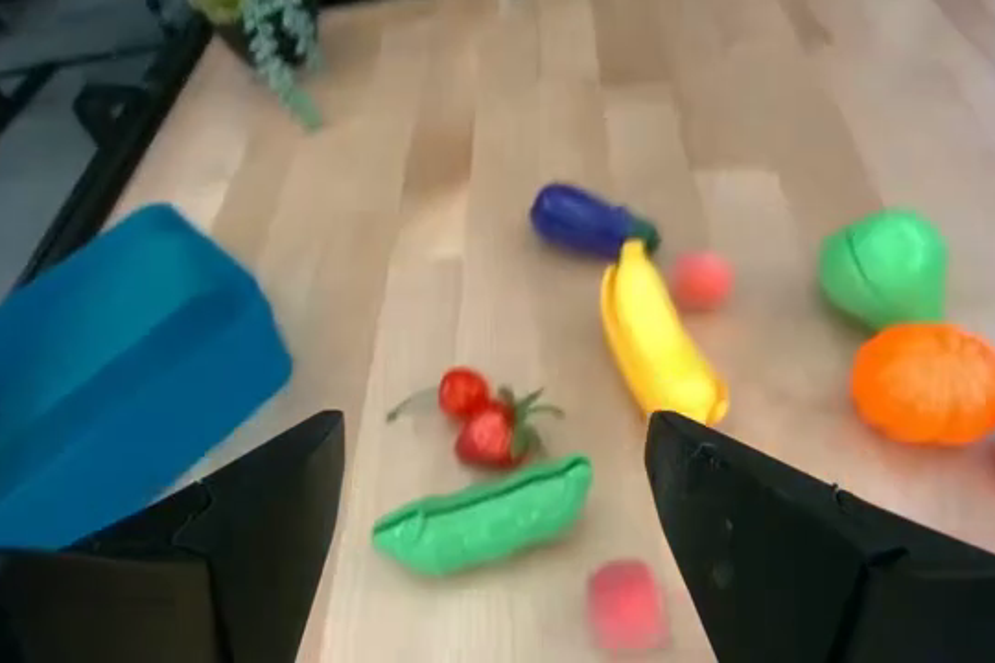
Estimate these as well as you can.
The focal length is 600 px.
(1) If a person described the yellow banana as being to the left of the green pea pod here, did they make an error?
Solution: yes
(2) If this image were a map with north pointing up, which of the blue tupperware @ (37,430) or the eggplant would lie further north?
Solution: the eggplant
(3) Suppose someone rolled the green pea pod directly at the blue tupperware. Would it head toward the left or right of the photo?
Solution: left
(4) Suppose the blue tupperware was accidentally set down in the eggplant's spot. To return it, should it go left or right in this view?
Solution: left
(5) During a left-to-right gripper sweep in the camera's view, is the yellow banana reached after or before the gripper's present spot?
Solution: after
